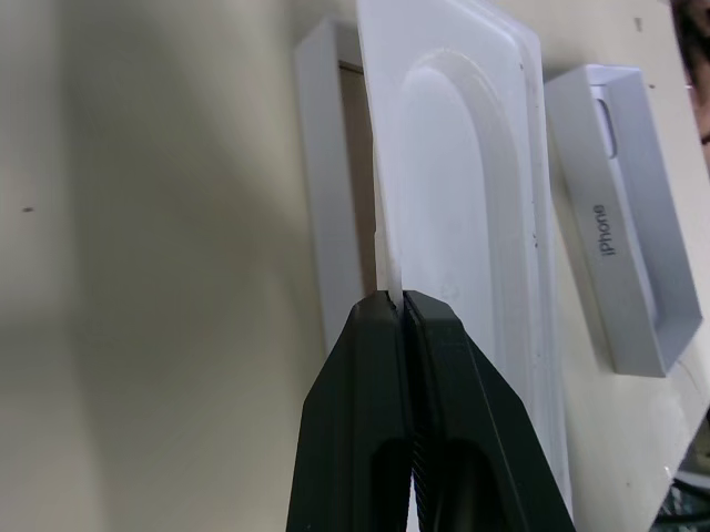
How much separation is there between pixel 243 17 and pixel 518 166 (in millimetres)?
107

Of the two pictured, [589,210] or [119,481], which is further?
[589,210]

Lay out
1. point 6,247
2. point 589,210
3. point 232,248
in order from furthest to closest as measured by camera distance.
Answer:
1. point 589,210
2. point 232,248
3. point 6,247

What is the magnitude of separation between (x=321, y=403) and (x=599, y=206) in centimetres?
29.5

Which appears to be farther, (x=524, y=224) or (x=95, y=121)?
(x=524, y=224)

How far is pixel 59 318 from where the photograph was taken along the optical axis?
0.097 meters

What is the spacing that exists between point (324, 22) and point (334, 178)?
5.0 centimetres

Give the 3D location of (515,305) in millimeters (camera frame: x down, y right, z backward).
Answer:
(14, 60, -160)

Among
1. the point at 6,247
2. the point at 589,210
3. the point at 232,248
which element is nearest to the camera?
the point at 6,247

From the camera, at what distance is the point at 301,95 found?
0.467 ft

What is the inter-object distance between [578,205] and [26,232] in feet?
1.024

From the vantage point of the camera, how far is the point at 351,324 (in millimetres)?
78

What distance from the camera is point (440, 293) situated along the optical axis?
13.7 centimetres

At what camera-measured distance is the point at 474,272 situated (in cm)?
14.8

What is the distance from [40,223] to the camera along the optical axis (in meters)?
0.094

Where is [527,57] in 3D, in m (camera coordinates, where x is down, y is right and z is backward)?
(-0.086, 0.071, -0.174)

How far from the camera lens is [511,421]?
0.205 ft

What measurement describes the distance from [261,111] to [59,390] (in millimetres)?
92

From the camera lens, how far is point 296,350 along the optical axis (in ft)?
0.429

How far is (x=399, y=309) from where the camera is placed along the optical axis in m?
0.086

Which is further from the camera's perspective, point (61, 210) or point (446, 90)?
point (446, 90)

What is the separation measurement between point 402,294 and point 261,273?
5.2cm

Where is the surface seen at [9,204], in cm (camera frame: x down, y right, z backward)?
(-1.4, -7.3, -9.1)
